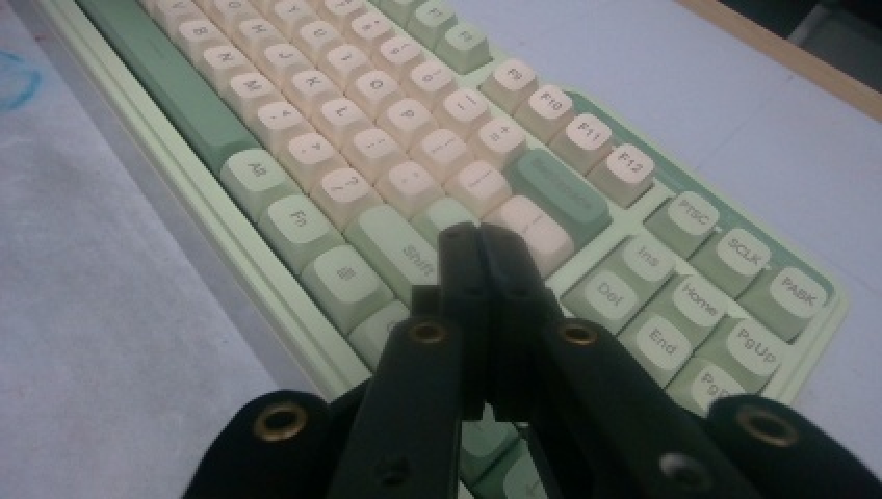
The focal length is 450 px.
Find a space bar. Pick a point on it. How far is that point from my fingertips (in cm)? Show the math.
Where the fingertips would meet: at (472, 264), depth ≈ 11.0 cm
Space bar: at (215, 134), depth ≈ 14.5 cm
Forward = object depth − fingertip depth = 14.5 − 11.0 = 3.5 cm
Right of the fingertips ≈ -8.1 cm
Down from the fingertips ≈ -4.1 cm
Total distance = √(forward² + right² + down²) = √(3.5² + (-8.1)² + (-4.1)²) = 9.7 cm
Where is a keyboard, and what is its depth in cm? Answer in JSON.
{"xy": [342, 125], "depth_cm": 15.4}
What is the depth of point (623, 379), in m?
0.06
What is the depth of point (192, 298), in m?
0.14
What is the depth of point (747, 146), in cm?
24.2
